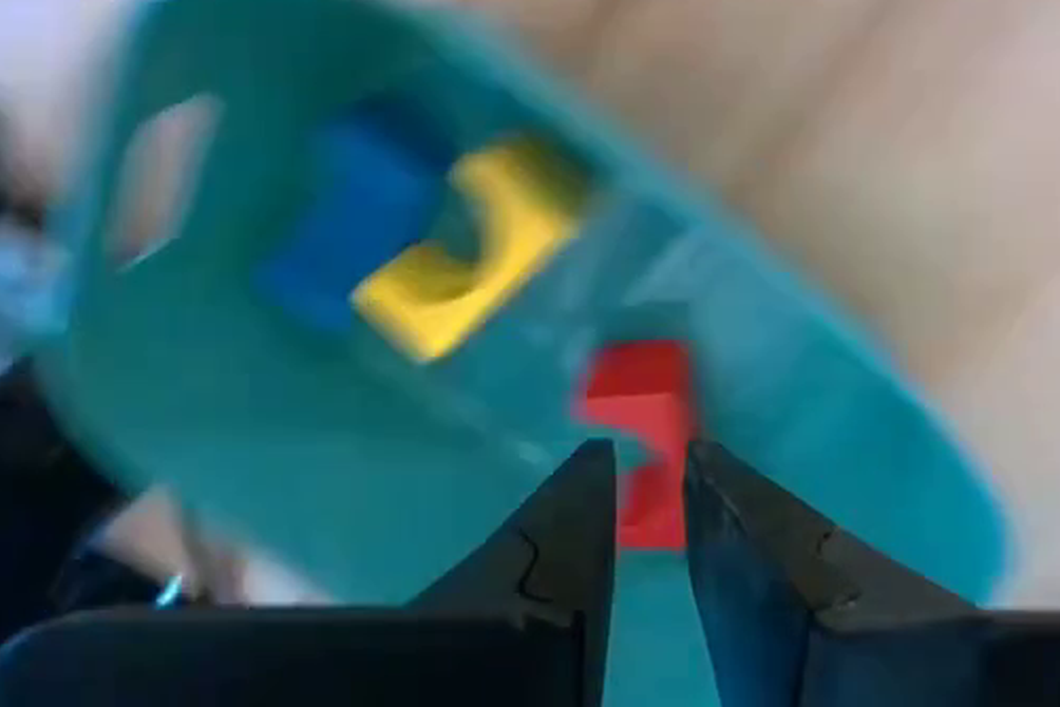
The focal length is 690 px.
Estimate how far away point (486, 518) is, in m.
0.235
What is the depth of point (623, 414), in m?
0.191
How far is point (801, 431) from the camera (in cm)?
21.6
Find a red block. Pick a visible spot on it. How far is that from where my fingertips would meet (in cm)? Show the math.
Where the fingertips would meet: at (655, 474), depth ≈ 11.0 cm
Red block: at (638, 399), depth ≈ 18.8 cm
Forward = object depth − fingertip depth = 18.8 − 11.0 = 7.8 cm
Right of the fingertips ≈ 0.3 cm
Down from the fingertips ≈ -0.7 cm
Straight-line distance = √(forward² + right² + down²) = √(7.8² + 0.3² + (-0.7)²) = 7.8 cm
